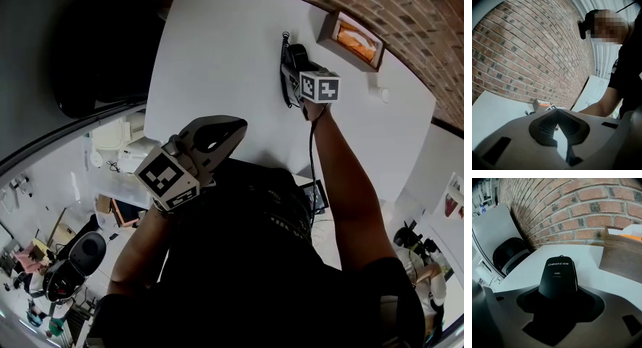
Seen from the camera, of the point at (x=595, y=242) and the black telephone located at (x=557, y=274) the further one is the point at (x=595, y=242).
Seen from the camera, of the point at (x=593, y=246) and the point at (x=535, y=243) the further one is the point at (x=535, y=243).
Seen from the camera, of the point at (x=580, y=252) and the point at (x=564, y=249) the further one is the point at (x=564, y=249).
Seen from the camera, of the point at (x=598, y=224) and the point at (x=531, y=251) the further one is the point at (x=531, y=251).
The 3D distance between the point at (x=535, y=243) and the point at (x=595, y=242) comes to 64.4 centimetres.
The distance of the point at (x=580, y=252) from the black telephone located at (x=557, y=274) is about 17.1 centimetres.
